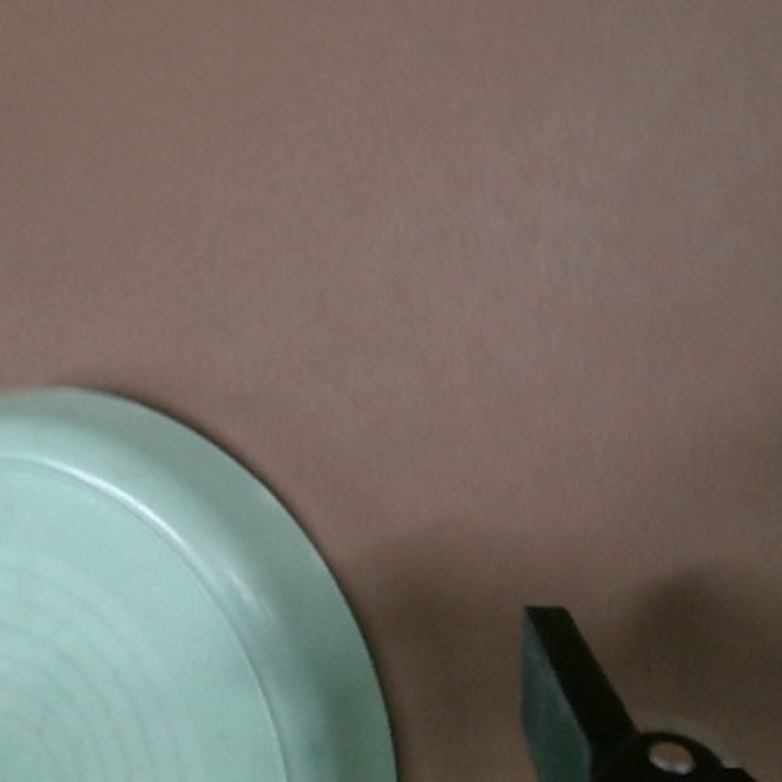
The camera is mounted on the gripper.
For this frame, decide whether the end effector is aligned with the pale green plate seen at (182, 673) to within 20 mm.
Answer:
No
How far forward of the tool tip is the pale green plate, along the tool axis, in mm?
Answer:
31 mm
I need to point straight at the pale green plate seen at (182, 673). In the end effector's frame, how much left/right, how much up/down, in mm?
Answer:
18 mm to the left, then 26 mm down
